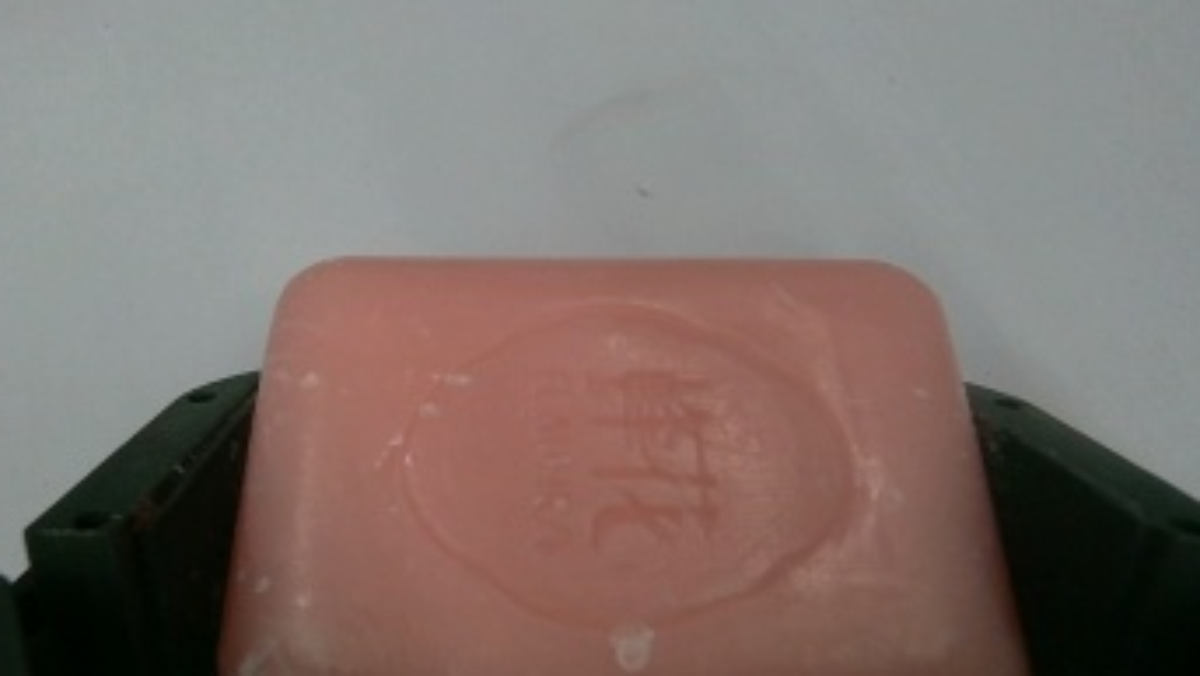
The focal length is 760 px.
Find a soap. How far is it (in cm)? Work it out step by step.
Position in the image: (617, 537)
Edges: (243, 507), (988, 507)
Apparent span = 988 - 243 = 745 px
Real span ~ 7.4 cm
Depth = focal length * real span / apparent span = 760 * 7.4 / 745 = 7.5 cm
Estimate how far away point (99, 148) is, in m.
0.13
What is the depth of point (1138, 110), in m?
0.13
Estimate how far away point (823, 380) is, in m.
0.08
